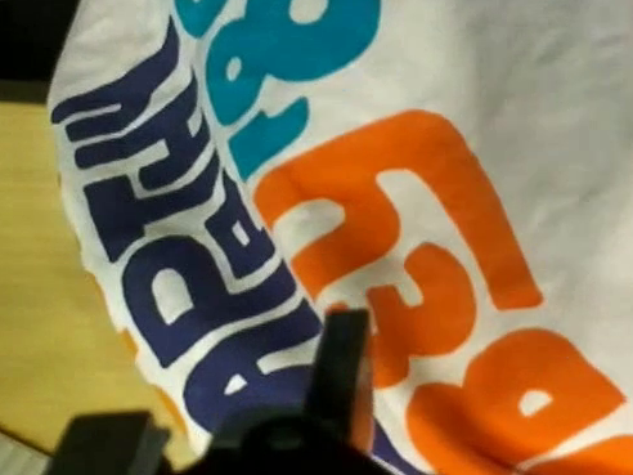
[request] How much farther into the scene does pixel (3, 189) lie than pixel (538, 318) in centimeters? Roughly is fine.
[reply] It's 11 centimetres farther away.
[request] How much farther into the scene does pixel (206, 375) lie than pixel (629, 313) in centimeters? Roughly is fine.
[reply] It's 5 centimetres farther away.
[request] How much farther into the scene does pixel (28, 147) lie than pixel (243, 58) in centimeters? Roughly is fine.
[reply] It's 6 centimetres farther away.
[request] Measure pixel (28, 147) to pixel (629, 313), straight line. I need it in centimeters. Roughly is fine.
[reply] The distance is about 19 centimetres.
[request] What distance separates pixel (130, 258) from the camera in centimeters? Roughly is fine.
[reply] About 27 centimetres.
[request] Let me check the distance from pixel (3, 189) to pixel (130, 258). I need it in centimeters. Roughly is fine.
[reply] Around 7 centimetres, point to point.
